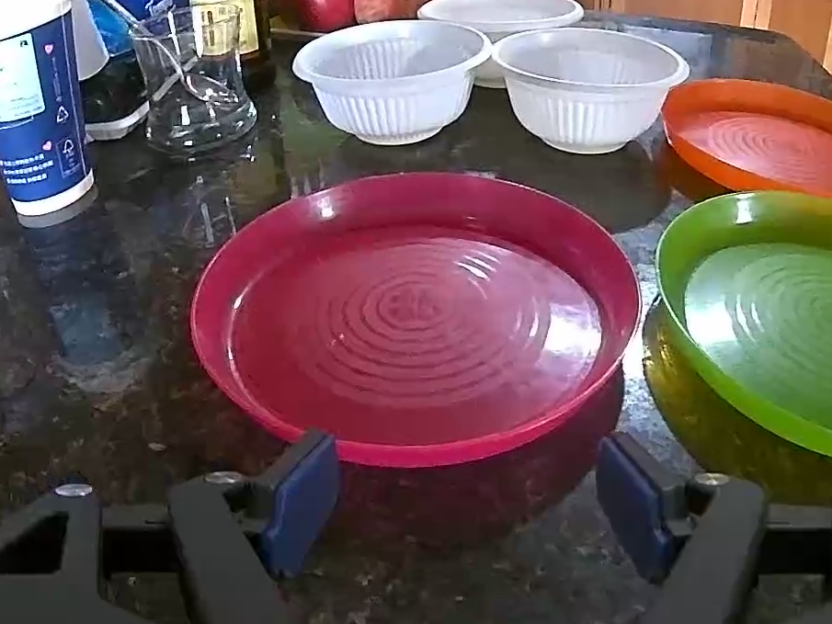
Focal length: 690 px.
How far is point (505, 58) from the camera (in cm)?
41.8
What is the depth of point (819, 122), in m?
0.454
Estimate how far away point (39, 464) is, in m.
0.211
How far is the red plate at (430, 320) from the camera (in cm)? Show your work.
Actual size ≈ 17.2 cm
Edge pixels: (190, 320), (637, 320)
Apparent size = 637 − 190 = 447 px
Distance = focal length × actual size ÷ apparent size = 690 × 17.2 ÷ 447 = 26.6 cm
